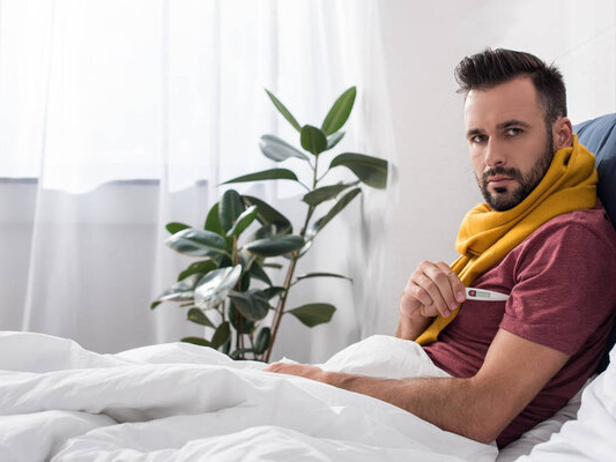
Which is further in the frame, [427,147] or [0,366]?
[427,147]

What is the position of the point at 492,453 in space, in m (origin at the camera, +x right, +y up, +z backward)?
(0.28, -0.34, -0.98)

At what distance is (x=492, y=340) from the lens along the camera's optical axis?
1123 millimetres

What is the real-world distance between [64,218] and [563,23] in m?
1.82

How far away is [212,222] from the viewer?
2117mm

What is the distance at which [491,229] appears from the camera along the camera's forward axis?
122 centimetres

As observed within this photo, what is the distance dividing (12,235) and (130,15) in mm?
950

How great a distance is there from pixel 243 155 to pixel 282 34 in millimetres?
493

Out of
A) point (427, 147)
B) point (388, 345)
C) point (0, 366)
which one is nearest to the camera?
point (0, 366)

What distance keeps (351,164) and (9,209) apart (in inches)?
51.8

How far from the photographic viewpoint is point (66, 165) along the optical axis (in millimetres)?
2427

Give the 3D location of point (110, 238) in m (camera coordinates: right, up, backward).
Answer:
(-0.76, -0.03, -2.48)

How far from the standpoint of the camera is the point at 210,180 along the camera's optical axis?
244cm

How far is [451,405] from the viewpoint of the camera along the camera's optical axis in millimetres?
986

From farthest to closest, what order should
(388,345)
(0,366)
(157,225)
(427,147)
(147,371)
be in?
(157,225), (427,147), (388,345), (0,366), (147,371)

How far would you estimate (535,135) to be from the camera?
118 centimetres

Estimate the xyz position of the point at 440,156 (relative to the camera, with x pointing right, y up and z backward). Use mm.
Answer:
(427, 240, -2064)

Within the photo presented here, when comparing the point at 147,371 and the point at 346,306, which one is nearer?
the point at 147,371

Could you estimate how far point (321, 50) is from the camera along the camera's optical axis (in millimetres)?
2486

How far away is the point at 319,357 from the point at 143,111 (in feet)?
3.82

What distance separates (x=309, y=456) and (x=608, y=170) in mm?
767

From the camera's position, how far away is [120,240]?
249 centimetres
